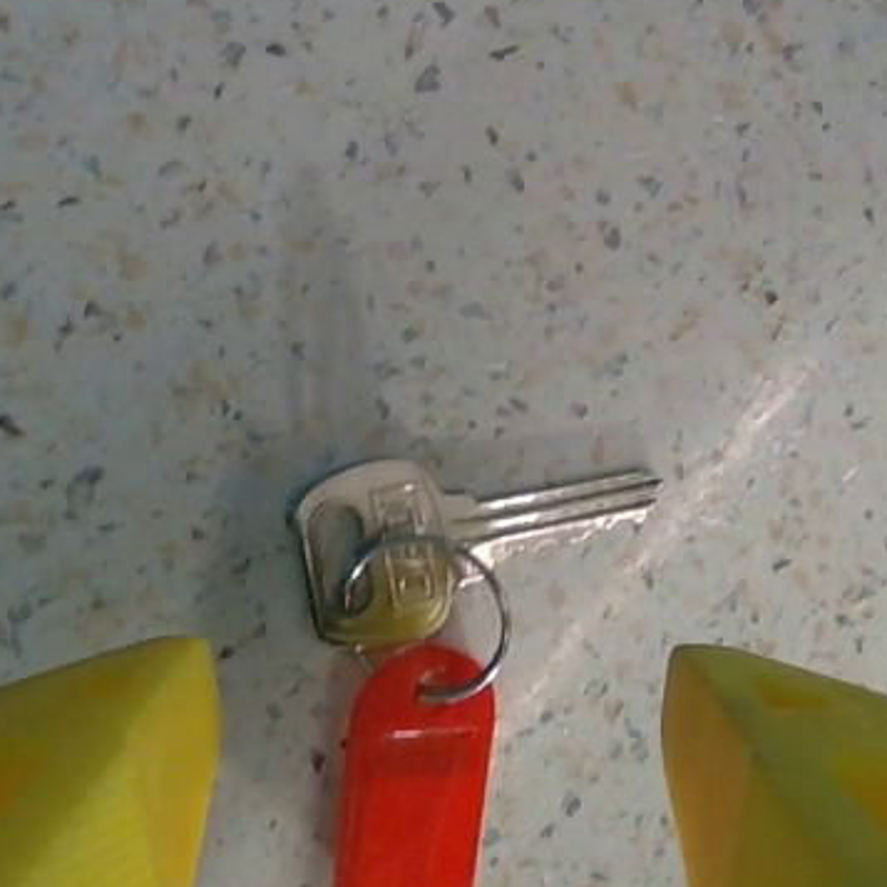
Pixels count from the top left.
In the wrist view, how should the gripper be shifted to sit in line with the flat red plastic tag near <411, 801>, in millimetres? left: 3; down: 39
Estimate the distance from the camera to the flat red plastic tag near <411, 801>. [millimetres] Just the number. 127
